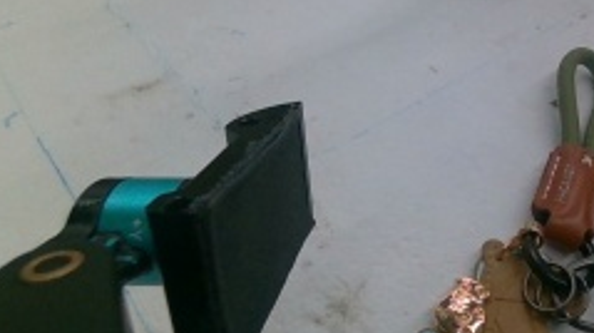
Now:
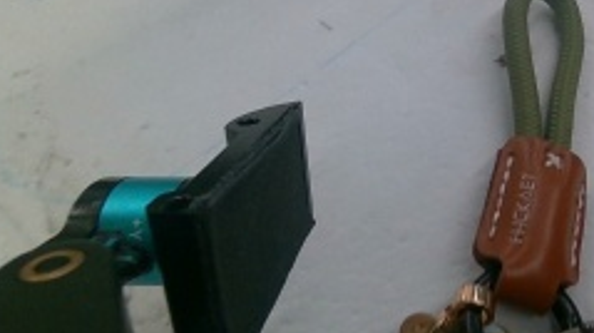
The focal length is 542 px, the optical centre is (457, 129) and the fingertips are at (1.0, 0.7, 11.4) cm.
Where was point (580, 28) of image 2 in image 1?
out of view
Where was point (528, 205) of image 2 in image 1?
[569, 182]
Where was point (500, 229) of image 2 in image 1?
[550, 195]
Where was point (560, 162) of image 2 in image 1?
[591, 162]
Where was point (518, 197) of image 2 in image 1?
[563, 177]
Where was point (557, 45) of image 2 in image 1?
out of view
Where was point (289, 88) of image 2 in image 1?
[407, 106]
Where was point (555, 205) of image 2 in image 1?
[587, 187]
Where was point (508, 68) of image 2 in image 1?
[559, 107]
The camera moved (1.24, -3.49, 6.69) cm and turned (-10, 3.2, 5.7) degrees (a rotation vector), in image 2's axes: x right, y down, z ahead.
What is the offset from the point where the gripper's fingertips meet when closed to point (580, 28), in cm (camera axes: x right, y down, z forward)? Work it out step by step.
Same point in image 1: out of view, so can't triangulate
Estimated depth ≈ 16.8 cm
Right of the camera = (x − centre x) × depth ÷ focal length = (580 − 457) × 16.8 ÷ 542 = 3.8 cm
Down from the camera = (y − centre y) × depth ÷ focal length = (28 − 129) × 16.8 ÷ 542 = -3.1 cm
From the fingertips = (right, down, depth) − fingertips = (3.8, -3.1, 16.8) − (1.0, 0.7, 11.4) = (2.8, -3.8, 5.4) cm
Would the fingertips close on that exact spot? no
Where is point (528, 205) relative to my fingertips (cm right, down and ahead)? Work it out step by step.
Same point in image 1: (569, 182)
Lens distortion: small
Without the rotation = (569, 182) rotated by (10, -3.2, -5.7) degrees = (538, 77)
Disparity in y = 77 − 205 = -128 px
Pixels from centre = 77 − 129 = -52 px
Depth = (focal length × move down − pixels from centre × move ahead) ÷ disparity = (542 × (-3.49) − (-52) × 6.69) ÷ (-128) = (-1891.58 − (-347.88)) ÷ (-128) = -1543.7 ÷ (-128) = 12.1 cm
Right of the camera = (x − centre x) × depth ÷ focal length = (528 − 457) × 12.1 ÷ 542 = 1.6 cm
Down from the camera = (y − centre y) × depth ÷ focal length = (205 − 129) × 12.1 ÷ 542 = 1.7 cm
From the fingertips = (right, down, depth) − fingertips = (1.6, 1.7, 12.1) − (1.0, 0.7, 11.4) = (0.6, 1.0, 0.7) cm
Would the fingertips close on that exact spot? maybe
